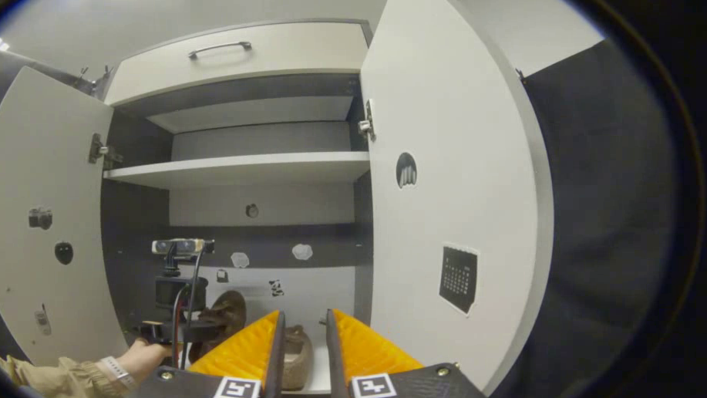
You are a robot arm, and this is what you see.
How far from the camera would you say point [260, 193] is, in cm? 58.2 centimetres
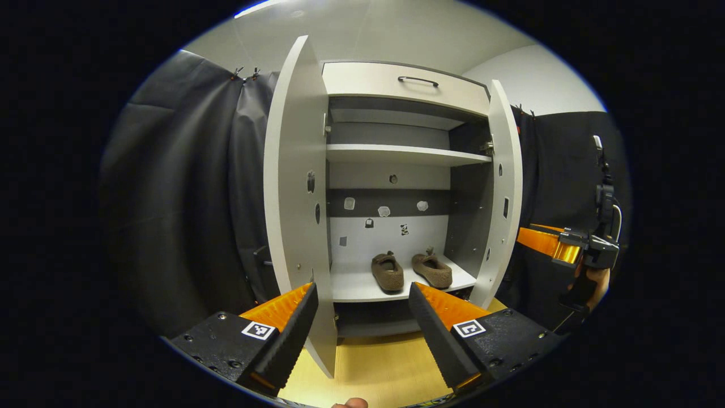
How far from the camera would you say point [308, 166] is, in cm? 24.4 centimetres
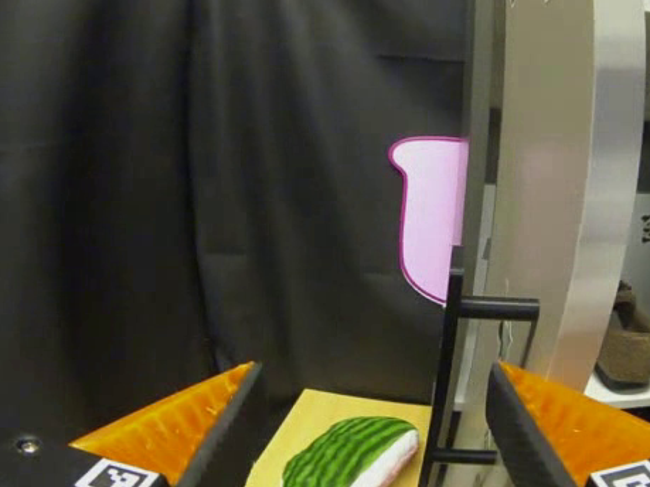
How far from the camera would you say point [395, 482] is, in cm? 66.3 centimetres
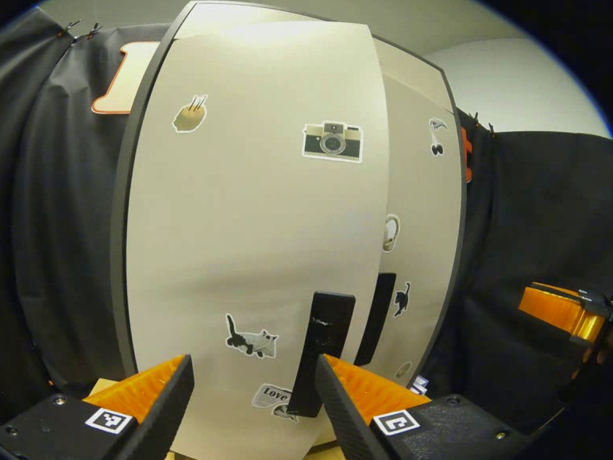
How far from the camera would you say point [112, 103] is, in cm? 43.5 centimetres
